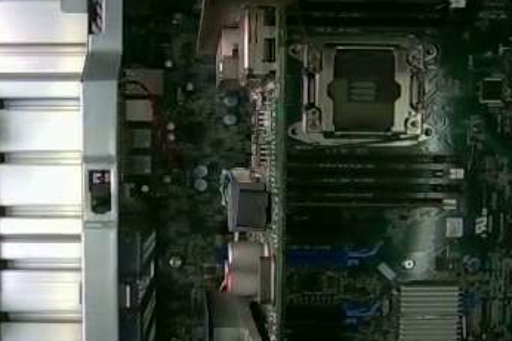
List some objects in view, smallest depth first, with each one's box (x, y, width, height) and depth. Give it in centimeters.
cpu socket: [290, 37, 135, 107]; 40.4 cm
blue plastic part: [342, 301, 40, 22]; 40.6 cm
blue plastic part: [286, 242, 97, 26]; 41.1 cm

